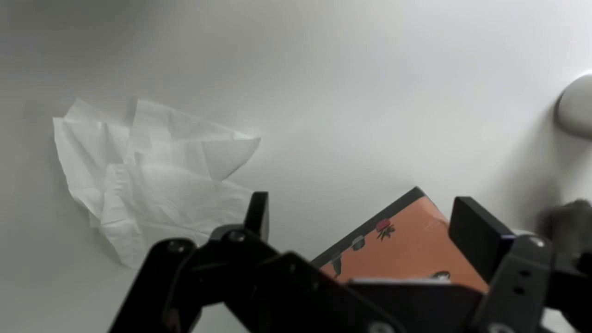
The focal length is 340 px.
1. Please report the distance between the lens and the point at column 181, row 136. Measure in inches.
19.7
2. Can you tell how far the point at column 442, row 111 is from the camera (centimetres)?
49.1
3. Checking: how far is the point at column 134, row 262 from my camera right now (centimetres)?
57.1
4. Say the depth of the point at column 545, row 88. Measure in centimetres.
48.0
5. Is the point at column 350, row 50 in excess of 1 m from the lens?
No.
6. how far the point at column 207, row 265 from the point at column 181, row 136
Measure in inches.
16.7
